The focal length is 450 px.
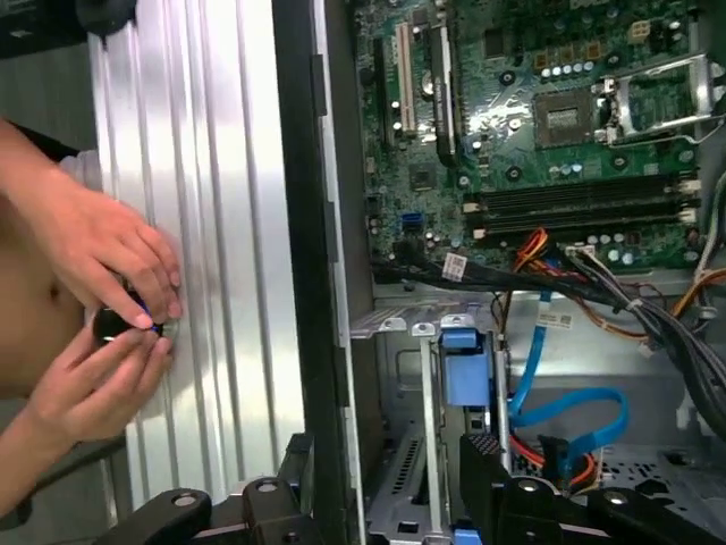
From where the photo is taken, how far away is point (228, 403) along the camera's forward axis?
0.450 m

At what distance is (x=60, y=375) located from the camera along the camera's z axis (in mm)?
403

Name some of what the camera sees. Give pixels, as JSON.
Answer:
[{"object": "orange-red wire", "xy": [528, 453]}, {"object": "light-blue wire", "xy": [567, 397]}]

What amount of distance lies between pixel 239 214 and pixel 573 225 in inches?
11.60

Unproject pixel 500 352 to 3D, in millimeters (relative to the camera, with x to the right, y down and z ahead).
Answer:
(74, 39, 236)

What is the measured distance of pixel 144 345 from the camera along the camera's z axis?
411 millimetres

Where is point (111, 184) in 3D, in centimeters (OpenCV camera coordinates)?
(-26.4, -9.9, 47.5)

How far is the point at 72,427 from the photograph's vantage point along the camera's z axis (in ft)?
1.304

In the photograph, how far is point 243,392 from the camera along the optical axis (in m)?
0.445

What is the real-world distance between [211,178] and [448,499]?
353mm

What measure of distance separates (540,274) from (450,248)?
81 mm

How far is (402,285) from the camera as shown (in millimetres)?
387

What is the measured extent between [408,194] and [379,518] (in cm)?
23.9

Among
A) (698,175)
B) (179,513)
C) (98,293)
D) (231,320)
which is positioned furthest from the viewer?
(231,320)

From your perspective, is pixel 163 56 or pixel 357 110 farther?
pixel 163 56

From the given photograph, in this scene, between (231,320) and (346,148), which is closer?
(346,148)

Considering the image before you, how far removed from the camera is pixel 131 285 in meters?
0.409

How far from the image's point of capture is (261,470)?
44.4 cm
